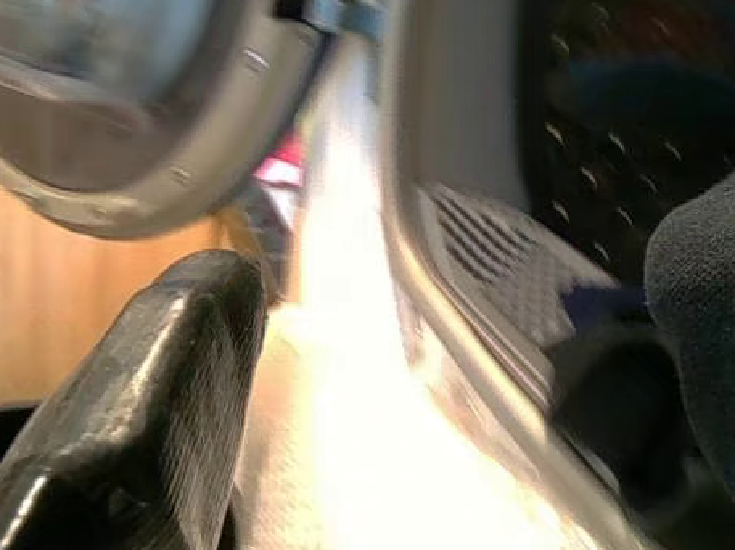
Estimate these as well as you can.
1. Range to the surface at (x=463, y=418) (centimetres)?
Around 26.1 cm.
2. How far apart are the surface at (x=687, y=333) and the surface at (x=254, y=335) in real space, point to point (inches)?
The distance is about 2.5 in.
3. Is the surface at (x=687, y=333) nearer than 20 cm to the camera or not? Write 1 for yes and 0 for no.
1
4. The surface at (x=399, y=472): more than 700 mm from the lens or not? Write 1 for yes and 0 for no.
0
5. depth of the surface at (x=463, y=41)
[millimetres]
Somewhere near 336 mm.
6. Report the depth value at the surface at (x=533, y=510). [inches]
8.4 in.
